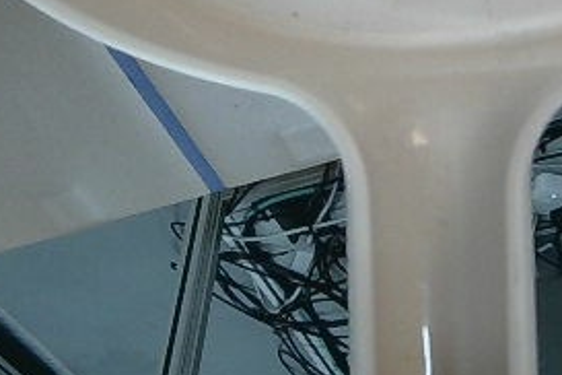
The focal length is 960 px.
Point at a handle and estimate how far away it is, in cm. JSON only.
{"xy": [437, 157], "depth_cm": 16.6}
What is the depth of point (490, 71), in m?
0.176
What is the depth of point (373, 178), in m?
0.161
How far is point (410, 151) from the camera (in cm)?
16.6
